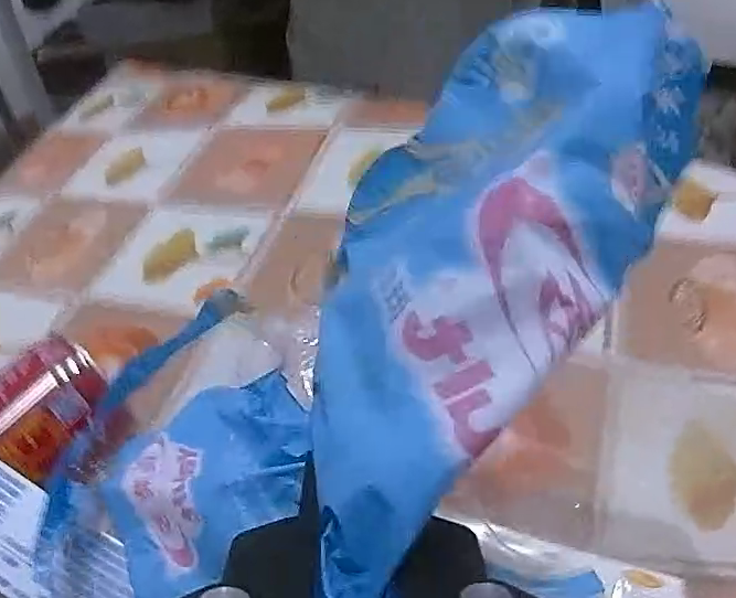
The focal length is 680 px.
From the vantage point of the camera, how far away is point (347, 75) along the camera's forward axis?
50.77 inches

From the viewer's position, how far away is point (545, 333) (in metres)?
0.089

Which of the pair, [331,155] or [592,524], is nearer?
[592,524]

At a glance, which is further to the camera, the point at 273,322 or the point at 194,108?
the point at 194,108

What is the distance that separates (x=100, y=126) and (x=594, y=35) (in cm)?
54.3

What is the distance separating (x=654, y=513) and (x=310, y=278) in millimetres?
213

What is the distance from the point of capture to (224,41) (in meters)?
1.160

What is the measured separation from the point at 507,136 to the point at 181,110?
0.502m

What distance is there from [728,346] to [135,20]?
46.43 inches

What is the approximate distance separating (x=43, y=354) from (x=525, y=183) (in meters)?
0.233

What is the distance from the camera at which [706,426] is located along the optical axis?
261 mm

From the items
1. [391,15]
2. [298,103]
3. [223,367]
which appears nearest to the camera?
[223,367]

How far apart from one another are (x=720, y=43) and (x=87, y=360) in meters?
1.563

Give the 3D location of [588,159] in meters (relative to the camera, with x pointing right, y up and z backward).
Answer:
(0.032, 0.020, -0.094)

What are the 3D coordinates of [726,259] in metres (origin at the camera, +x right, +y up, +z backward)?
(0.194, 0.022, -0.332)

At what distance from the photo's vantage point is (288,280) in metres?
0.368

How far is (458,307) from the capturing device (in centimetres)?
9.1

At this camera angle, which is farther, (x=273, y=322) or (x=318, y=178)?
(x=318, y=178)

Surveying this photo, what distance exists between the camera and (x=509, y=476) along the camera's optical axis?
262 millimetres

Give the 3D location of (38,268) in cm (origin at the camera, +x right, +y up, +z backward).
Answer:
(-21.8, 2.1, -41.4)

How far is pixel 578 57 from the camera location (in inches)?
4.15

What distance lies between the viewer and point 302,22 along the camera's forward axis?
120.8 cm

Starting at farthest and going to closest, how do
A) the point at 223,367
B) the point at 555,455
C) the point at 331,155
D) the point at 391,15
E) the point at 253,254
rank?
the point at 391,15
the point at 331,155
the point at 253,254
the point at 223,367
the point at 555,455
